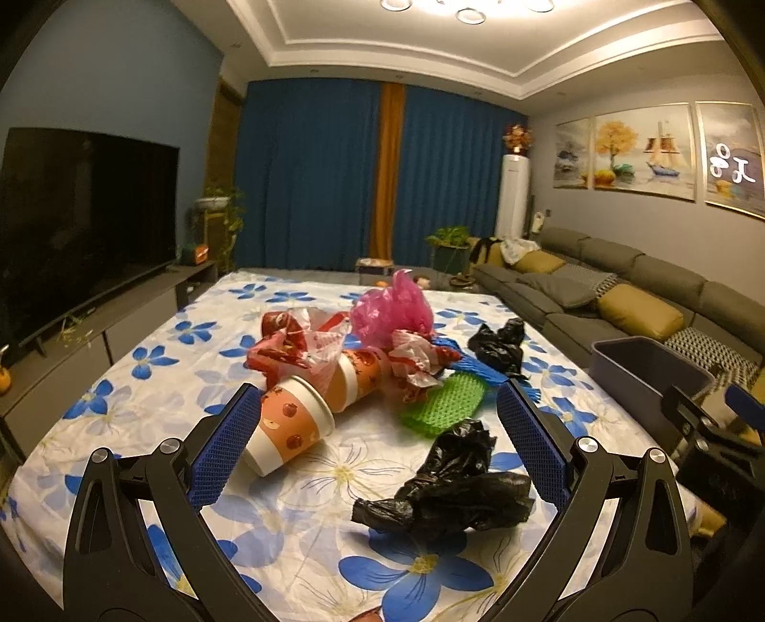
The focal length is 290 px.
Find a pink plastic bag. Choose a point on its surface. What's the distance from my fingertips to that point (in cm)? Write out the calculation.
Where the fingertips would meet: at (379, 380), depth: about 13.1 cm
Pink plastic bag: at (397, 307), depth: about 34.7 cm
Ahead = object depth - fingertip depth = 34.7 - 13.1 = 21.6 cm
Right of the fingertips: about 2.1 cm
Down from the fingertips: about -3.1 cm
Distance = sqrt(ahead^2 + right^2 + down^2) = sqrt(21.6^2 + 2.1^2 + (-3.1)^2) = 21.9 cm
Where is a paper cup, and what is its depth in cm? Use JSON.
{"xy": [362, 370], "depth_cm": 31.6}
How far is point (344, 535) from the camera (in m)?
0.171
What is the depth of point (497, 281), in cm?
231.4
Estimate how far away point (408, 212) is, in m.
3.436
